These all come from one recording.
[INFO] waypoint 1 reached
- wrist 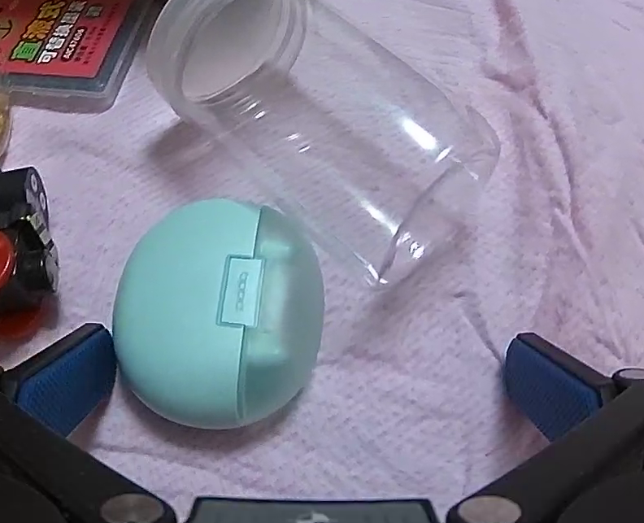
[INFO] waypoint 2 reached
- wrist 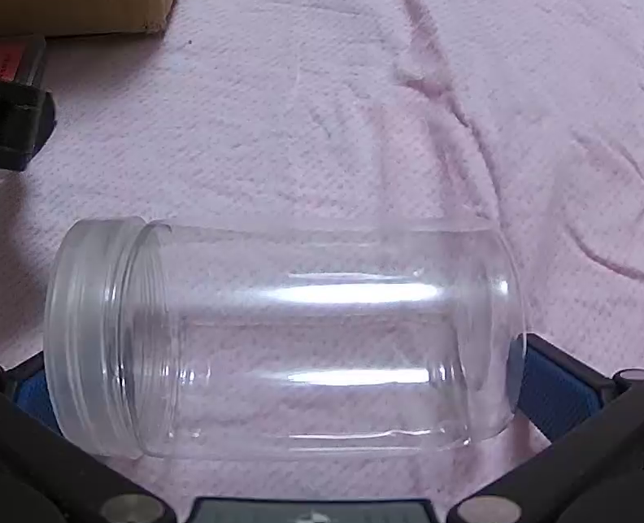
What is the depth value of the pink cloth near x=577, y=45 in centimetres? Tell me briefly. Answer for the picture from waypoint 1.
Estimated at 20.0cm.
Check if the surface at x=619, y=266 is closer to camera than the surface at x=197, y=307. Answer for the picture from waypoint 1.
No
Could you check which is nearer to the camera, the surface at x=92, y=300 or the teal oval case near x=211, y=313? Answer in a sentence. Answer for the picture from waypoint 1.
The teal oval case near x=211, y=313 sits closer.
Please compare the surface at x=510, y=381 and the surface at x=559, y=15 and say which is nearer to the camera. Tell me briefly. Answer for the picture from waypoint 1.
Going with the surface at x=510, y=381.
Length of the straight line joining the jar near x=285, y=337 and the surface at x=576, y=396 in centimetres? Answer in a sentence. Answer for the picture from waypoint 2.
I'd say 5.8cm.
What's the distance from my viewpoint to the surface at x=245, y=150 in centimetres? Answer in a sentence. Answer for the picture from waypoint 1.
The depth is 16.9cm.
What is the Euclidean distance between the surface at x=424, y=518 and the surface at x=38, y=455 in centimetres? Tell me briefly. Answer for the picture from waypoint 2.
4.6cm
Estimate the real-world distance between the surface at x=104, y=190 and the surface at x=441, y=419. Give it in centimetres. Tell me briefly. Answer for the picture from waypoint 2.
roughly 11.5cm
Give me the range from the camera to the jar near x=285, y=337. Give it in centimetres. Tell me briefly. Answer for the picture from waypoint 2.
Somewhere near 12.1cm.
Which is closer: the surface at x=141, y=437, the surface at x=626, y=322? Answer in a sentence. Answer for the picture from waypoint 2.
The closer one is the surface at x=141, y=437.
